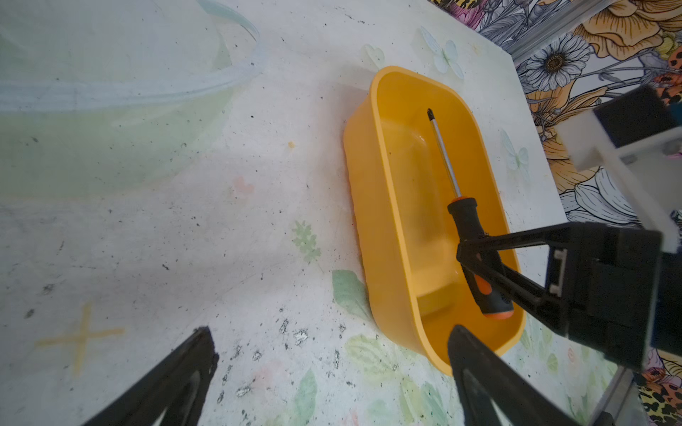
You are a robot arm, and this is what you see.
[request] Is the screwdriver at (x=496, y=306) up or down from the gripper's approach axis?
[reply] Down
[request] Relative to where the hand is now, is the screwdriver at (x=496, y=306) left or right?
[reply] Right
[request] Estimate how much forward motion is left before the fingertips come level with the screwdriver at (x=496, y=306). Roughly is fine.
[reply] About 0.08 m
